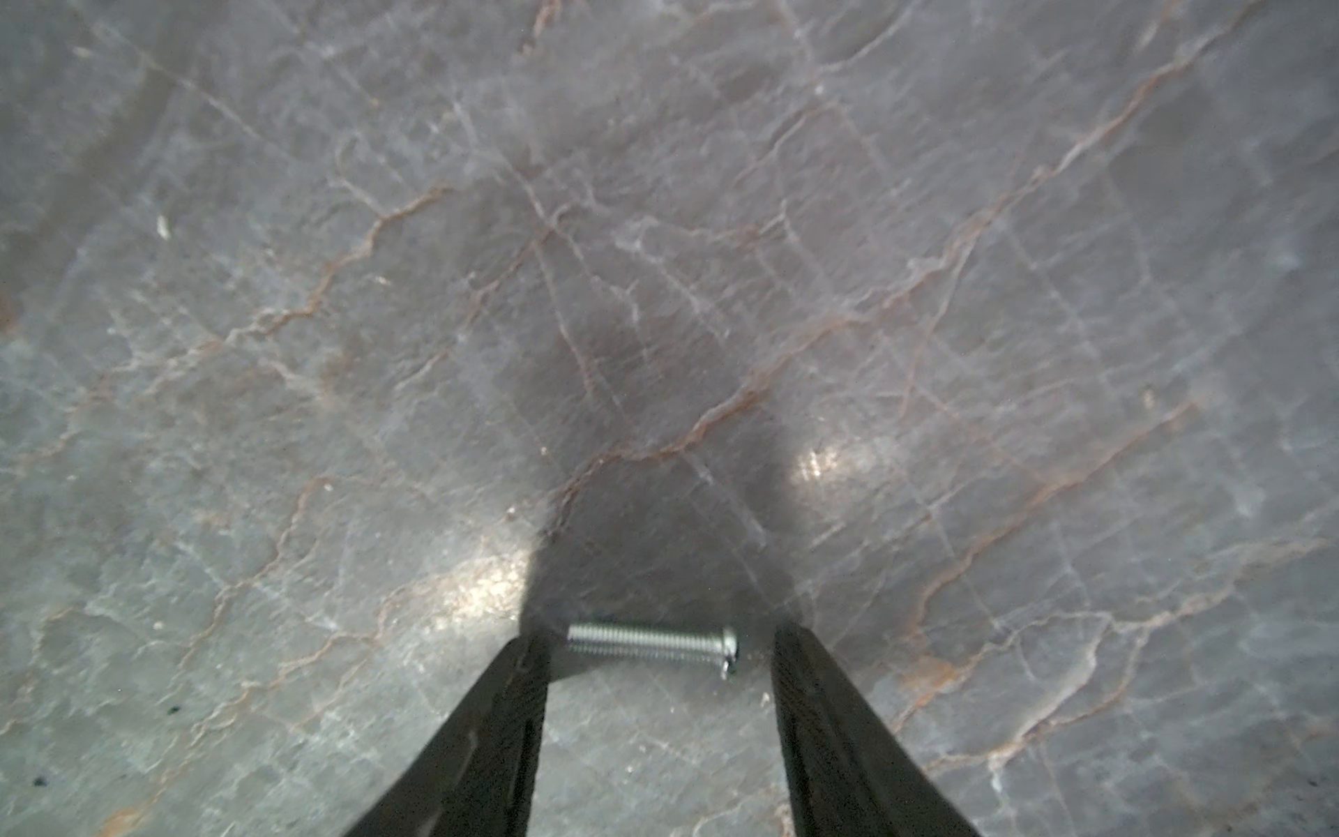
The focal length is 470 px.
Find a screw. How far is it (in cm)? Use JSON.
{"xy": [593, 637], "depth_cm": 9.6}
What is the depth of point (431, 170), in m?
0.075
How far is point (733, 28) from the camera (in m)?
0.070
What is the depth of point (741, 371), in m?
0.083
